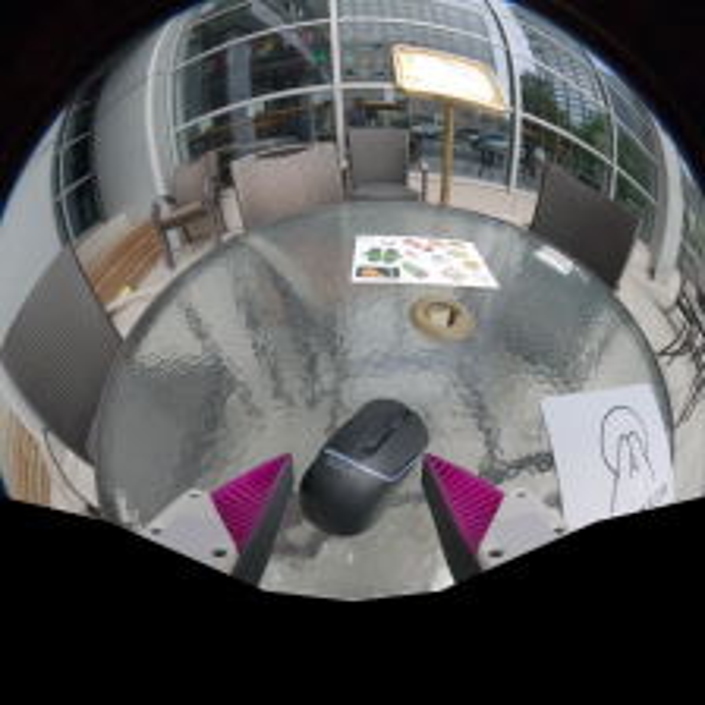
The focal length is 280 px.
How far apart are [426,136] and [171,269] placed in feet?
9.193

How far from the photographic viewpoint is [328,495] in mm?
159

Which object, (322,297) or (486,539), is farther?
(322,297)

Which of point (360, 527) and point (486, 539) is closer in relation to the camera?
point (486, 539)

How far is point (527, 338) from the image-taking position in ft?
0.934

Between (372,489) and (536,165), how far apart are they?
11.304ft

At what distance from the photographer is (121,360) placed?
0.295 metres

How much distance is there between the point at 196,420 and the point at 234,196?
9.644 ft

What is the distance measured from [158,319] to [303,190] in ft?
3.280

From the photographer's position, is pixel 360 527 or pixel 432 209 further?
pixel 432 209

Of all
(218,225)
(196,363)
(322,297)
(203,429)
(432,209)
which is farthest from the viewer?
(218,225)

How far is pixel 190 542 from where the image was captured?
60mm

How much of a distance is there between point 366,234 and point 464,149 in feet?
8.891

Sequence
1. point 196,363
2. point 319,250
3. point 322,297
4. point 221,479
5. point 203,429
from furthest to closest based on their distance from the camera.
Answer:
point 319,250 > point 322,297 > point 196,363 > point 203,429 > point 221,479

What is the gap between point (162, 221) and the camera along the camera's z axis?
5.847ft

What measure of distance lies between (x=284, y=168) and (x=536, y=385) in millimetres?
1248

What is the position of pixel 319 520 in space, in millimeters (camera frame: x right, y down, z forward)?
(-23, 114, 160)

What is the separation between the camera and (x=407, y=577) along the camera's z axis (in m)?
0.137

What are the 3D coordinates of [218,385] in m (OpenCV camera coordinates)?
(-0.140, 0.035, 0.261)

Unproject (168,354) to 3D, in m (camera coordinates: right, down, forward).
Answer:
(-0.238, 0.003, 0.297)

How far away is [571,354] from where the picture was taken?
26.3cm

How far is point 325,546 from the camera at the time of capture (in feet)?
0.521

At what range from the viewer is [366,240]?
0.457 m
